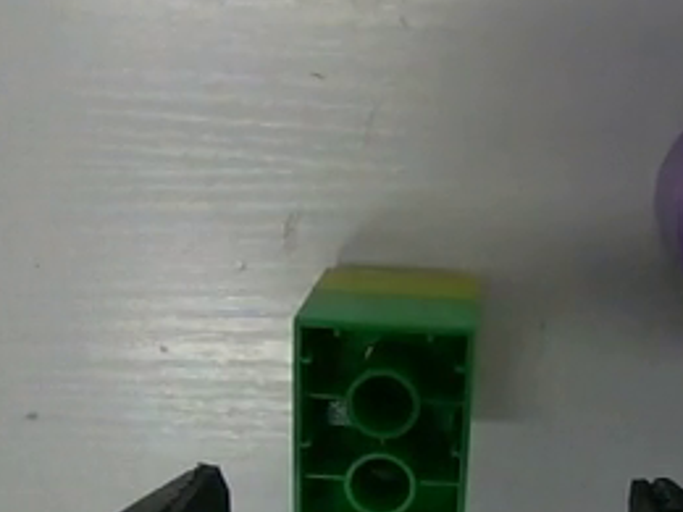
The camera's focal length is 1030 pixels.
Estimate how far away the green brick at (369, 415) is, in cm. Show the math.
Actual size ≈ 3.1 cm
Edge pixels: (296, 410), (469, 422)
Apparent size = sqrt((469 - 296)^2 + (422 - 410)^2) = 173 px
Depth = focal length * actual size / apparent size = 1030 * 3.1 / 173 = 18.5 cm
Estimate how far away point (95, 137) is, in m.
0.209
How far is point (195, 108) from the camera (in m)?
0.207
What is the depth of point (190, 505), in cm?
13.0
